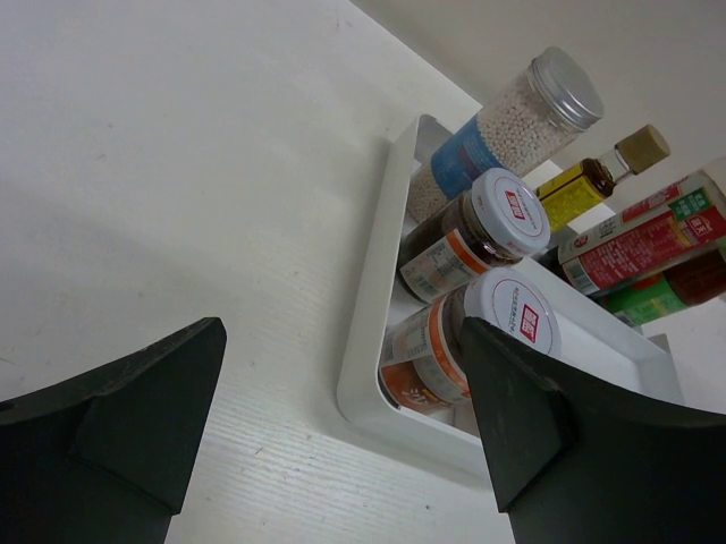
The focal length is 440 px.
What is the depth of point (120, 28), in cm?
29.7
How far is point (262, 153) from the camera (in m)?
0.316
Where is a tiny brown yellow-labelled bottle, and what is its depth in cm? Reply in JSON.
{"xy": [583, 186], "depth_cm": 35.1}
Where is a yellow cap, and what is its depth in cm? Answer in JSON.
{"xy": [643, 147], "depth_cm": 32.1}
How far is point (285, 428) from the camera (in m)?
0.236
